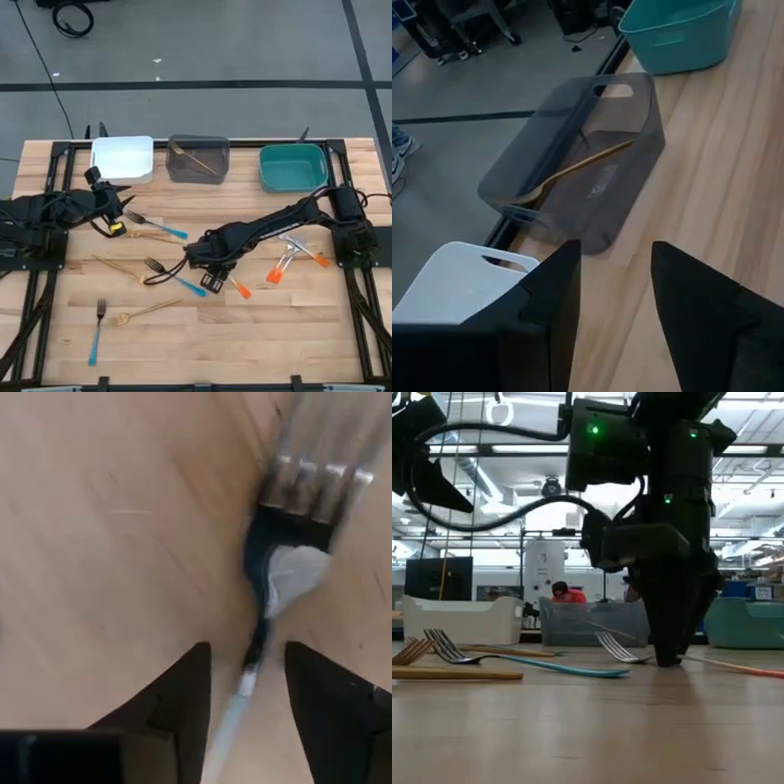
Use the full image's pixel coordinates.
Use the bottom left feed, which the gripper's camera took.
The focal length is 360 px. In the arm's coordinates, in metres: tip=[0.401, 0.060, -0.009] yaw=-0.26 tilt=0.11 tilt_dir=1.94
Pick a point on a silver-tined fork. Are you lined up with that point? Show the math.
Silver-tined fork: pixel (318, 474)
Going straight down, the gripper lands at: (256, 654)
Offset right in the image ≈ 0.014 m
Offset up in the image ≈ 0.051 m
Image right, in the arm's axes = (cos(yaw), sin(yaw)) = (cos(-0.26), sin(-0.26)) = (0.966, -0.257)
Image up, in the arm's axes = (-sin(yaw), cos(yaw)) = (0.257, 0.966)
Move = offset right * image right + offset up * image up = 0.014 * (0.966, -0.257) + 0.051 * (0.257, 0.966) = (0.027, 0.046) m
Target = tip + move = (0.401, 0.060) + (0.027, 0.046) = (0.428, 0.106) m
Distance to move = sqrt(0.027^2 + 0.046^2) = 0.053 m
Lined up (within 0.02 m)? 0.053 >= 0.02, so no
